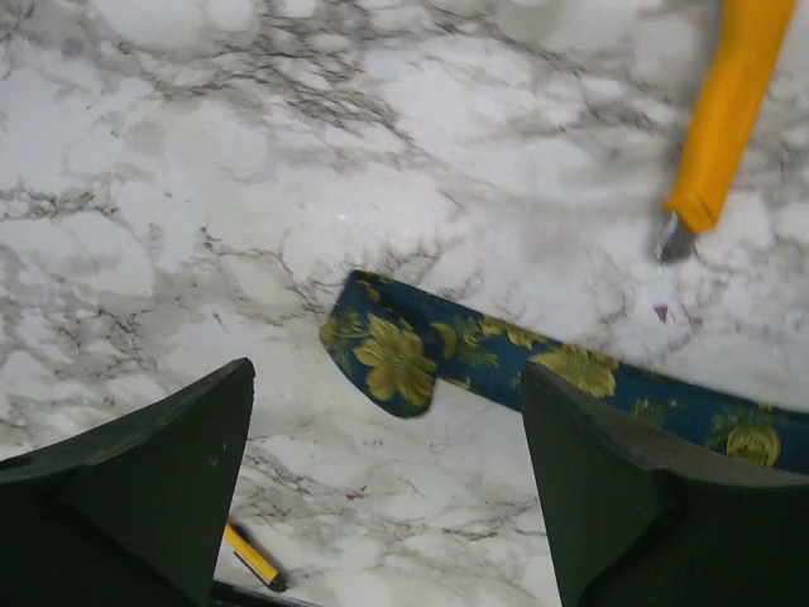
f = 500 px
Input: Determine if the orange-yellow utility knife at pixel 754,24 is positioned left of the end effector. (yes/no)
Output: No
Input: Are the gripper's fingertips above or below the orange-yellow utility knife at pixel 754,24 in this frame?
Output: Below
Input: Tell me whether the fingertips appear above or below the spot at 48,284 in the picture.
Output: Below
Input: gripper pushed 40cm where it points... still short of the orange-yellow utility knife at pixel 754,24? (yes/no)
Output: No
